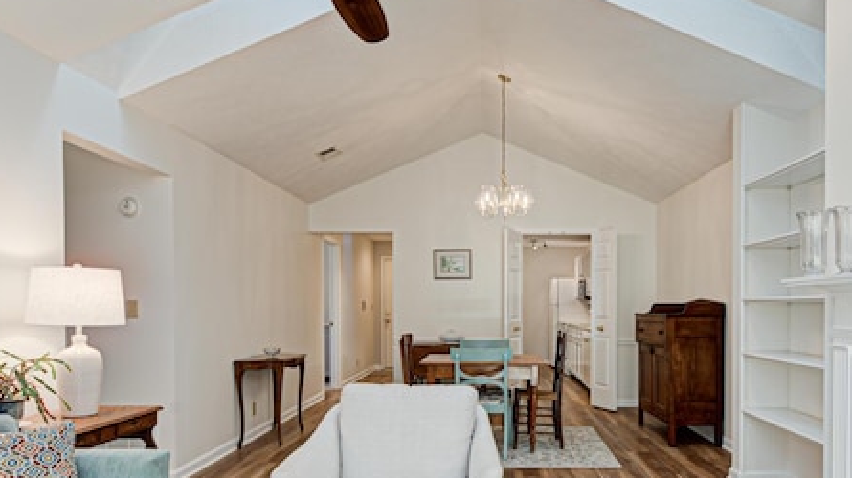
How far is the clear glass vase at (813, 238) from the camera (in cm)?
248.4
